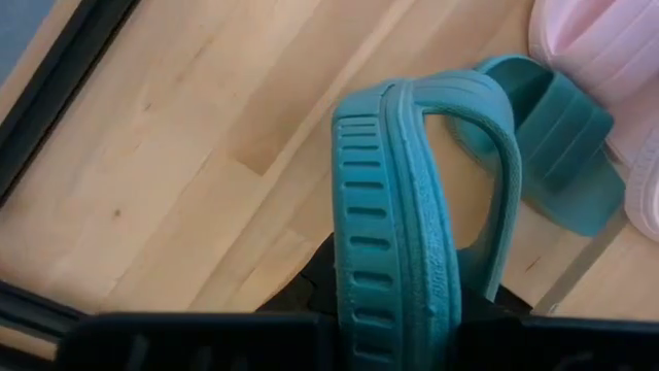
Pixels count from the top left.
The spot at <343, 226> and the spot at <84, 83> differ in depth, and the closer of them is the spot at <343, 226>.
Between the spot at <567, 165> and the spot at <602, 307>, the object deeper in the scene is the spot at <602, 307>.
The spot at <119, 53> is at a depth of 10 in.
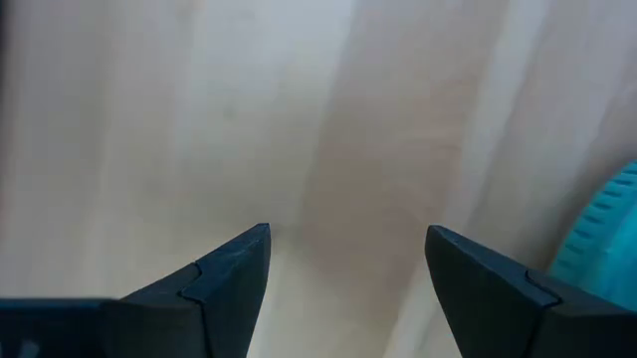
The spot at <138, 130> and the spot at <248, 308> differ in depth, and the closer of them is the spot at <248, 308>.
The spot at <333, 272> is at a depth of 5 in.
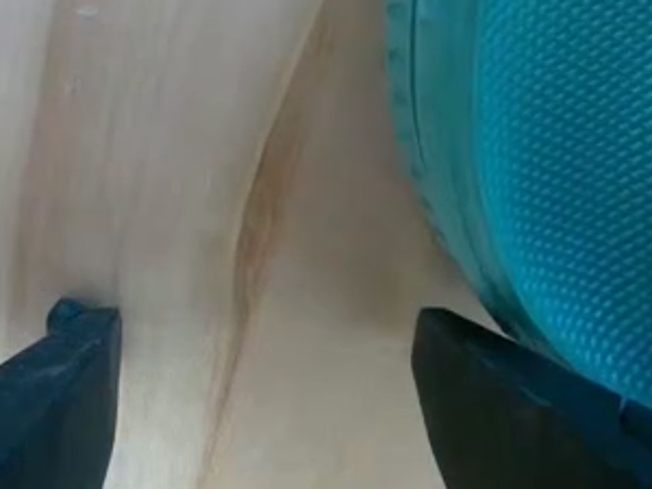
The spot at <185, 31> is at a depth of 3 in.
